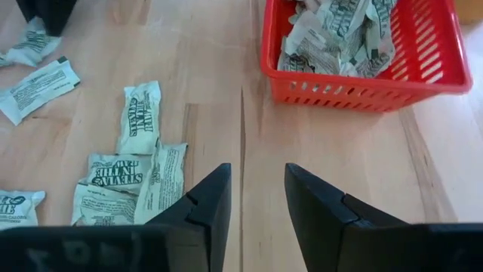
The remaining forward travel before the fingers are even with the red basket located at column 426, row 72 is 0.065 m.
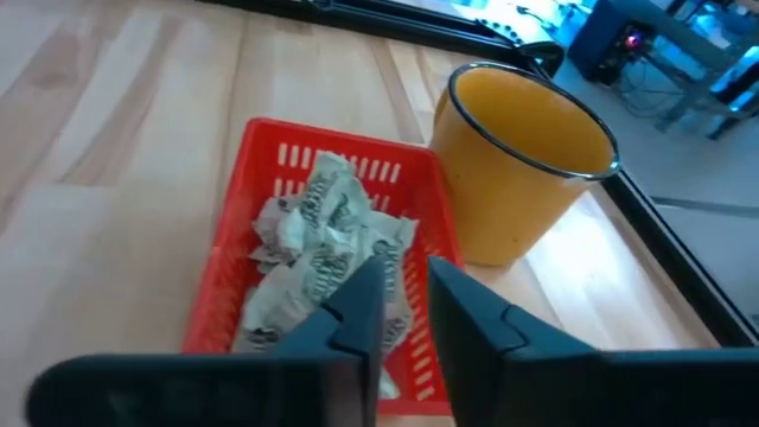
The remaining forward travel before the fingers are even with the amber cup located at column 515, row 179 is 0.102 m.
